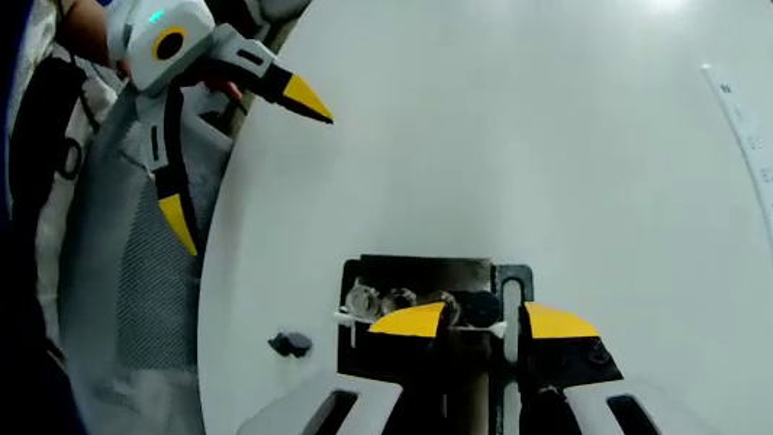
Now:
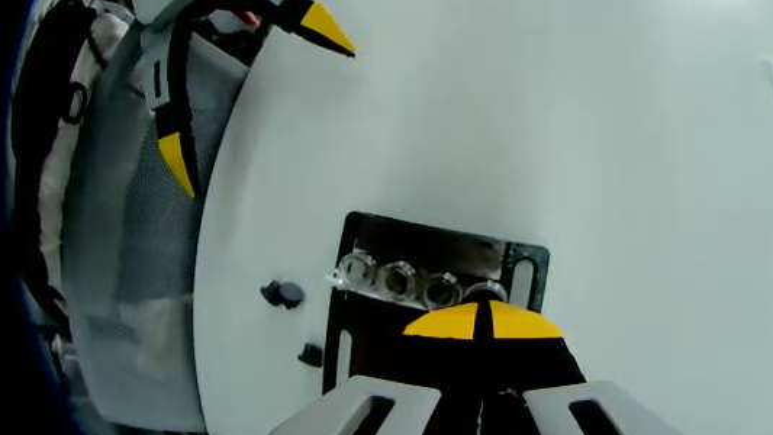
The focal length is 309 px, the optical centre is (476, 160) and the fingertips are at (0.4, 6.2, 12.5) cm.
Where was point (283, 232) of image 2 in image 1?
[285, 286]
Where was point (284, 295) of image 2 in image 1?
[293, 343]
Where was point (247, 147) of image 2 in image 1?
[238, 214]
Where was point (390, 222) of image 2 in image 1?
[385, 259]
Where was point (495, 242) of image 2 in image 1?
[481, 260]
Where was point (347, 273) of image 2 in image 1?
[353, 304]
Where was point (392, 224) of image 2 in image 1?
[386, 260]
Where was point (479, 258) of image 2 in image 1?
[469, 276]
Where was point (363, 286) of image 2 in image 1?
[369, 315]
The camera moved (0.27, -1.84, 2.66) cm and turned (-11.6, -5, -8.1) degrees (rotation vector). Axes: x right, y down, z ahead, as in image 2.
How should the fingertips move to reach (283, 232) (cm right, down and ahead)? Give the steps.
Same point in image 1: (285, 286)
Lens distortion: too large to triangulate
Estimated depth ≈ 20.3 cm
Right of the camera ≈ -15.1 cm
Down from the camera ≈ 5.7 cm
From the fingertips = (right, down, depth) - fingertips = (-15.1, 5.7, 20.3) - (0.4, 6.2, 12.5) = (-15.5, -0.5, 7.8) cm
Would the fingertips close on that exact spot? no
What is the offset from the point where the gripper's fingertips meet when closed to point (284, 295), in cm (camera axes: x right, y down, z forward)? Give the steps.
Same point in image 1: (293, 343)
Lens distortion: too large to triangulate
Estimated depth ≈ 17.3 cm
Right of the camera ≈ -13.6 cm
Down from the camera ≈ 9.6 cm
From the fingertips = (right, down, depth) - fingertips = (-13.6, 9.6, 17.3) - (0.4, 6.2, 12.5) = (-14.0, 3.4, 4.8) cm
Would the fingertips close on that exact spot? no
